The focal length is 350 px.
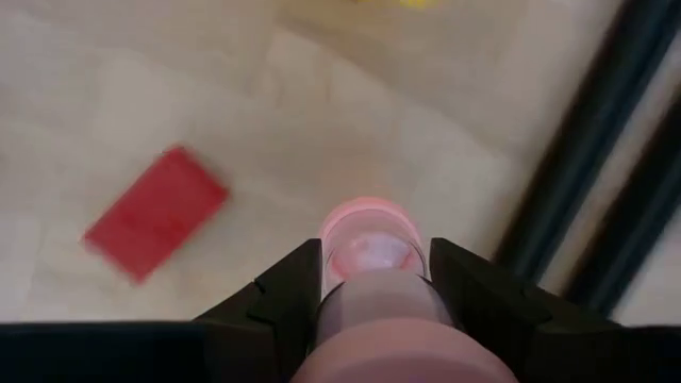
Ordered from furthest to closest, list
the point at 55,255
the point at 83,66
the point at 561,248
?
the point at 561,248
the point at 55,255
the point at 83,66

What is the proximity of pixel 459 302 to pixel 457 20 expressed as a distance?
0.422 ft

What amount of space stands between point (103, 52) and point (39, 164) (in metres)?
0.060

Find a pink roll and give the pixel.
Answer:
[366, 244]

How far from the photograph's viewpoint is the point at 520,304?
0.064 m

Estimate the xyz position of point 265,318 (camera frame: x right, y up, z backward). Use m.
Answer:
(-0.013, -0.021, -0.059)

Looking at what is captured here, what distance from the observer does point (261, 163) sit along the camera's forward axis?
0.540ft

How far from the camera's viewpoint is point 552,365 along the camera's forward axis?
0.053m

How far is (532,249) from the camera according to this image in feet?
0.591

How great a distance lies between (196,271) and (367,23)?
14.7 cm

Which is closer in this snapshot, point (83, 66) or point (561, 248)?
point (83, 66)

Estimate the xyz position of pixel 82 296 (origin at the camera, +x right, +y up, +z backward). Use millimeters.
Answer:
(-134, -53, -175)

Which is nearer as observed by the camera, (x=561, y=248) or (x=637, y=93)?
(x=637, y=93)

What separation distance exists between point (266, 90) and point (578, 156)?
0.156 m

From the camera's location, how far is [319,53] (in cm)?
15.3

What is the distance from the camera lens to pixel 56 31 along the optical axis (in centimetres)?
14.2

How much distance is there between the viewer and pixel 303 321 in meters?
0.077

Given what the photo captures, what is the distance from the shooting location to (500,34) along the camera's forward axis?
15.8 centimetres
